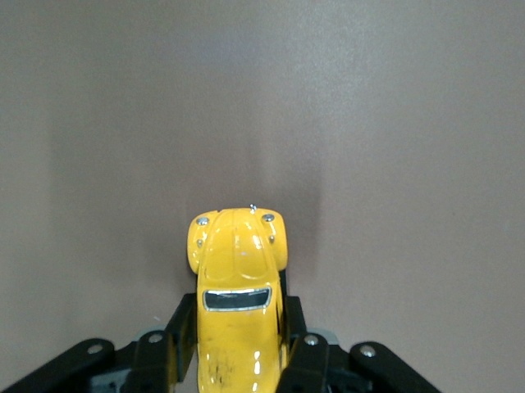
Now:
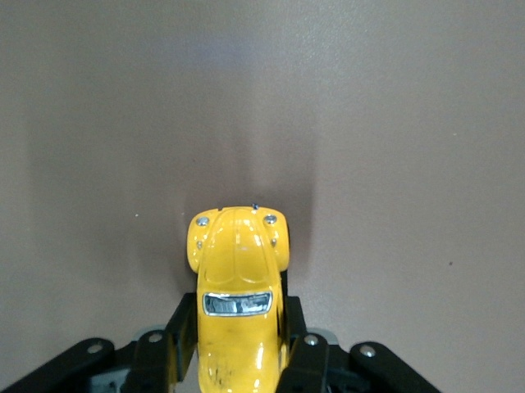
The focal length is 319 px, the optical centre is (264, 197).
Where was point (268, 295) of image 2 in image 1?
moved
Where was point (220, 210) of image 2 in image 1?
moved
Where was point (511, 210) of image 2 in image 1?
out of view
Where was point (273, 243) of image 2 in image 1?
moved
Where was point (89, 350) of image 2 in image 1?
on the gripper
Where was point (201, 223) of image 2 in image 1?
moved
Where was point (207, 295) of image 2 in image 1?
moved
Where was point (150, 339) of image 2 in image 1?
on the gripper
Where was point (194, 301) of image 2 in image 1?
on the gripper
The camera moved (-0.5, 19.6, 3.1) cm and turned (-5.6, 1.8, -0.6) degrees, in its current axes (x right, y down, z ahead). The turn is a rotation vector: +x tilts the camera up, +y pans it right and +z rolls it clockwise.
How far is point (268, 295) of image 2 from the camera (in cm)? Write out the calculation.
In image 1: it moved, so can't triangulate
Depth ≈ 13.3 cm
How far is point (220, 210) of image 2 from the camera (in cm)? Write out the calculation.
In image 1: it moved, so can't triangulate
Depth ≈ 14.8 cm
